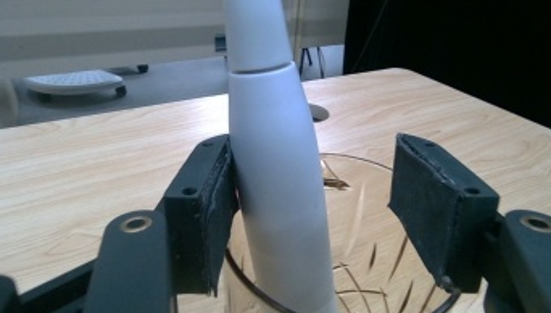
**Question:** What's the straight distance from the surface at [453, 221] over to the surface at [190, 133] in inches? No need to be exact.
**Answer:** Approximately 12 inches.

**Question:** Which is nearer in depth, the surface at [234, 142] or the surface at [149, 60]?
**Answer:** The surface at [234, 142].

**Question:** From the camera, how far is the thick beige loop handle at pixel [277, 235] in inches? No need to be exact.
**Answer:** I can't answer that: there isn't a thick beige loop handle in the photo.

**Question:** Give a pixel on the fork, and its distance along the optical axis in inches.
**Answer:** I can't find the fork in this picture.

